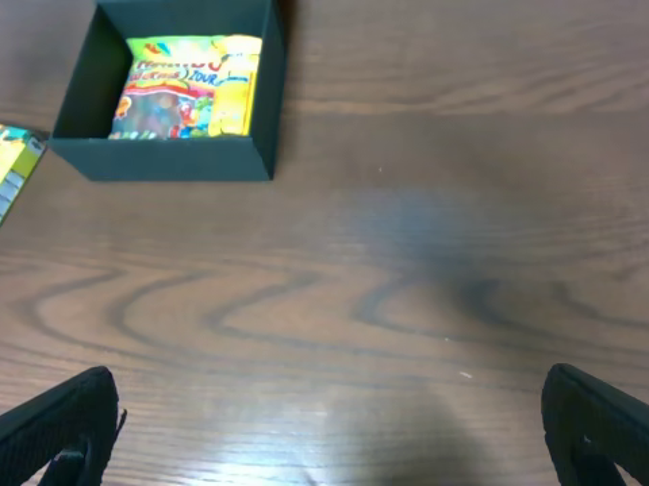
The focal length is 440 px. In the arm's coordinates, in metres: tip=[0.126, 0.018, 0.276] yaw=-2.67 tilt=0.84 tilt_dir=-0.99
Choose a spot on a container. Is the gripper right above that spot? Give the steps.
Container: pixel (165, 153)
Spot straight below the gripper: (365, 420)
Gap right in the picture: about -0.175 m
Gap up in the picture: about 0.229 m
Picture right, in the arm's axes = (cos(yaw), sin(yaw)) = (cos(-2.67), sin(-2.67)) = (-0.891, -0.454)
Picture up, in the arm's axes = (-sin(yaw), cos(yaw)) = (0.454, -0.891)
Move = gap right * picture right + gap up * picture up = -0.175 * (-0.891, -0.454) + 0.229 * (0.454, -0.891) = (0.260, -0.125) m
Goal = tip + move = (0.126, 0.018) + (0.260, -0.125) = (0.386, -0.107) m
Length of the move = sqrt(0.260^2 + (-0.125)^2) = 0.288 m
Lined up (within 0.02 m)? 0.288 >= 0.02, so no
